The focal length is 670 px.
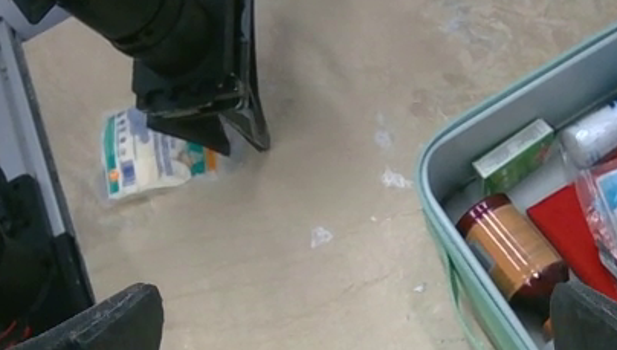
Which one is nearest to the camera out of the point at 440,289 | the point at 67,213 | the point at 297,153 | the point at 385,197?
the point at 440,289

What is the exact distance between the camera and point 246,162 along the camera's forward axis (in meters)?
0.541

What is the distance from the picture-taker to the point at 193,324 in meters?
0.492

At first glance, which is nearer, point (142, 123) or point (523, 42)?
point (523, 42)

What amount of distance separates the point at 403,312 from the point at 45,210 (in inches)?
12.46

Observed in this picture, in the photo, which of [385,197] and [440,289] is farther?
[385,197]

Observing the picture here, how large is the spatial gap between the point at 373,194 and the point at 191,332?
168 mm

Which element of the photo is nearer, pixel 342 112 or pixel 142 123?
pixel 342 112

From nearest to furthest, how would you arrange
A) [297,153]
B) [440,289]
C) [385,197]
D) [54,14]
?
[440,289], [385,197], [297,153], [54,14]

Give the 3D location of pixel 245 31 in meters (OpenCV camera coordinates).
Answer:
(-0.043, -0.100, 0.481)

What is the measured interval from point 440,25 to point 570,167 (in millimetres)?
174

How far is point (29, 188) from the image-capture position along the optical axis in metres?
0.580

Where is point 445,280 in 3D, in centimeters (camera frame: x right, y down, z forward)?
(9.5, 7.3, 45.2)

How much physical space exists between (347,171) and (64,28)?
1.103 feet

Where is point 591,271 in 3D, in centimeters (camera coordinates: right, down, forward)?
(18.0, 6.1, 40.5)

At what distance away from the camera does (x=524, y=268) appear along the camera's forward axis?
1.273ft

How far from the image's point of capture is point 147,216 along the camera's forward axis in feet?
1.792

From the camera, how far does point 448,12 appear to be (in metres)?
0.551

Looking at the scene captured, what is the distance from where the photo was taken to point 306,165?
0.524m

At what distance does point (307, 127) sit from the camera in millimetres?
540

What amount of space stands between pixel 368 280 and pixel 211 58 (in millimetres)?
186

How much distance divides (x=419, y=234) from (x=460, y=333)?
0.078 metres

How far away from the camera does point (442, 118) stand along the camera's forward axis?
0.509 metres
